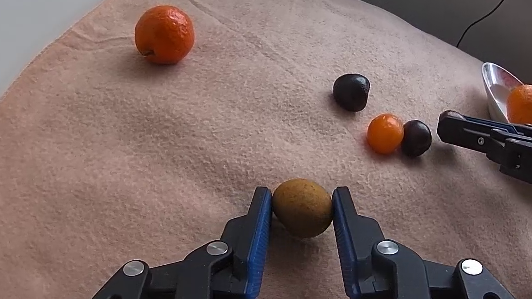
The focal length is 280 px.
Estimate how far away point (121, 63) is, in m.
0.152
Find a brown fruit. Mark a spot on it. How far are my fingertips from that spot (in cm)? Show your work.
Where the fingertips would meet: at (301, 196), depth ≈ 13.1 cm
Brown fruit: at (301, 203), depth ≈ 11.0 cm
Ahead = object depth - fingertip depth = 11.0 - 13.1 = -2.1 cm
Right of the fingertips ≈ 0.0 cm
Down from the fingertips ≈ -0.2 cm
Total distance = √(ahead² + right² + down²) = √((-2.1)² + 0.0² + (-0.2)²) = 2.1 cm
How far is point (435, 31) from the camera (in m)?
0.489
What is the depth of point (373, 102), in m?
0.211
